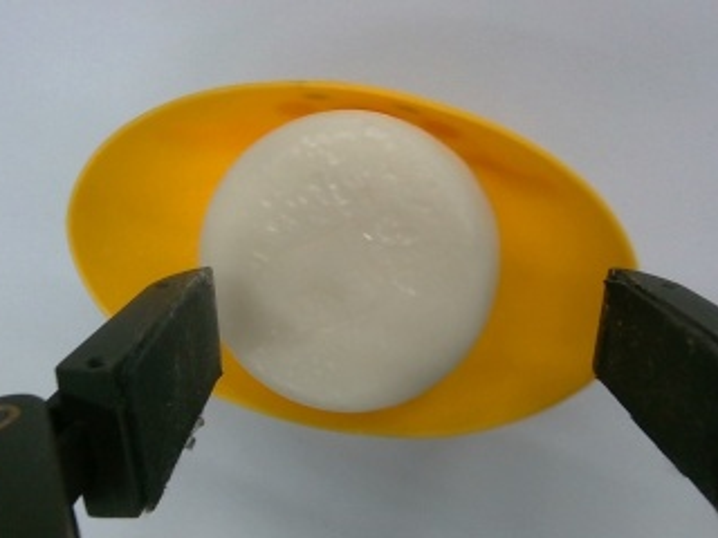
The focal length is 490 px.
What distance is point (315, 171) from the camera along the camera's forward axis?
0.093 meters

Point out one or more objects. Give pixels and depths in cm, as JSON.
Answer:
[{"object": "yellow bowl", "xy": [555, 279], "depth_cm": 11.5}, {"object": "white ball", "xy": [348, 258], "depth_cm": 9.5}]

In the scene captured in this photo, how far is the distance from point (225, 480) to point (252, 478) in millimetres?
11

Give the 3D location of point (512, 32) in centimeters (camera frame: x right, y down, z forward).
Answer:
(4.4, -6.8, 13.9)

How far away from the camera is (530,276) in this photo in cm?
11.9

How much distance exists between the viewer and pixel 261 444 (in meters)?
0.174

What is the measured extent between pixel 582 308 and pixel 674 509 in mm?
95

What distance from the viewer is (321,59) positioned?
14.9 centimetres

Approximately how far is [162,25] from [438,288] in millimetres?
128

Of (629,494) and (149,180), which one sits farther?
(629,494)

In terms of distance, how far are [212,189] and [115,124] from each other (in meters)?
0.063

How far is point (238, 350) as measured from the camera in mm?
94

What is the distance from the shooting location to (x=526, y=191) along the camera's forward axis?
0.110 meters

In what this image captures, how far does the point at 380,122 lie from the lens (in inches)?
3.64

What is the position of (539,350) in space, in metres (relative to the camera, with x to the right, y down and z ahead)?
(0.043, 0.019, 0.114)

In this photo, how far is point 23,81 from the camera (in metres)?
0.167

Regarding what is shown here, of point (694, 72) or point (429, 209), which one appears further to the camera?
point (694, 72)
